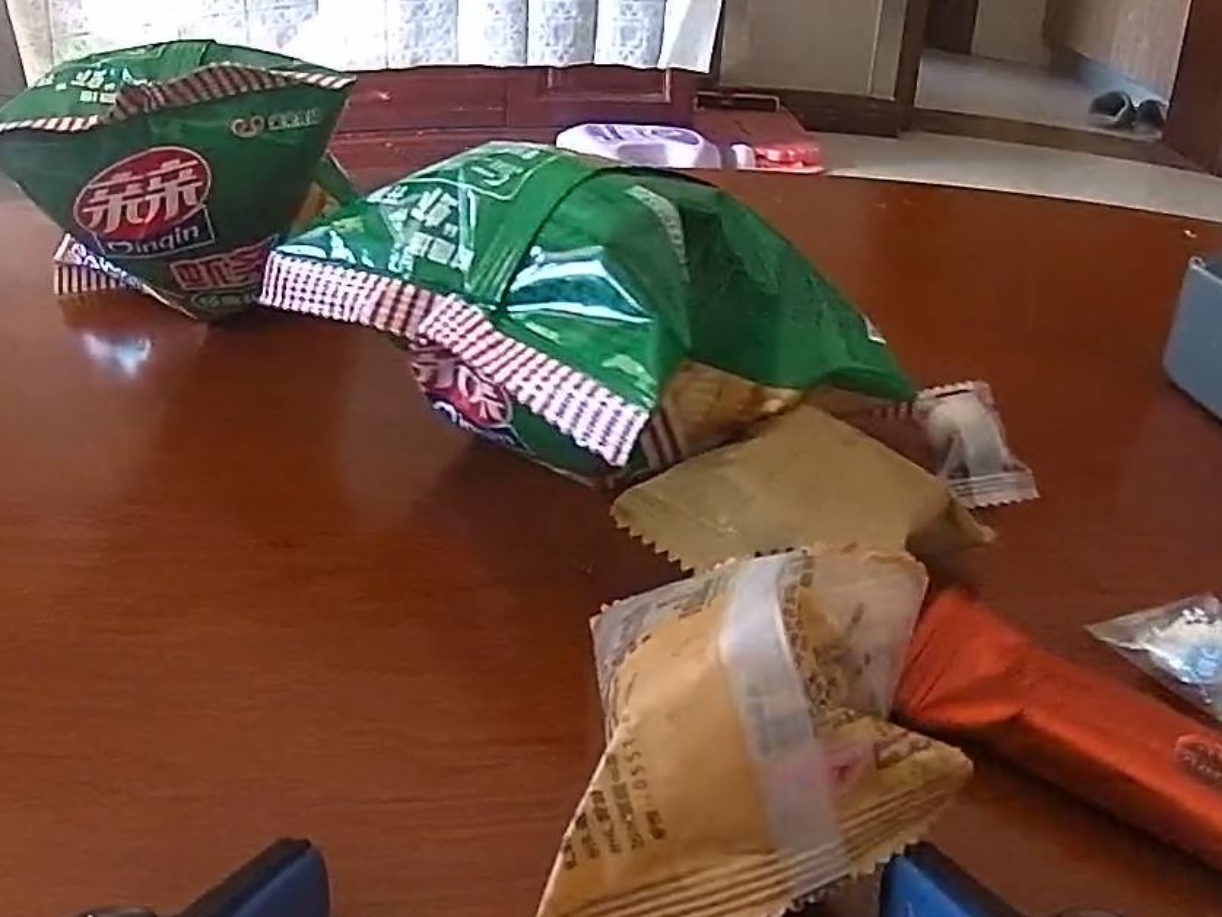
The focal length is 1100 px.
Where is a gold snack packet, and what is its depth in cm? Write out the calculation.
Pixel: (808, 482)
Edges: (620, 496), (936, 478)
Size in the image = √((936 − 620)² + (496 − 478)²) = 317 px
Real size ≈ 6.7 cm
Distance from the camera = focal length × real size / size in the image = 1100 × 6.7 / 317 = 23.2 cm
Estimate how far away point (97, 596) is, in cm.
21.8
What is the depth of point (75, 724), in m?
0.19
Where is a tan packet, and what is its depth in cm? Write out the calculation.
Pixel: (751, 780)
Edges: (679, 583), (776, 914)
Size in the image = √((776 − 679)² + (914 − 583)²) = 345 px
Real size ≈ 4.7 cm
Distance from the camera = focal length × real size / size in the image = 1100 × 4.7 / 345 = 15.0 cm
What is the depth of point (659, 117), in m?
1.75
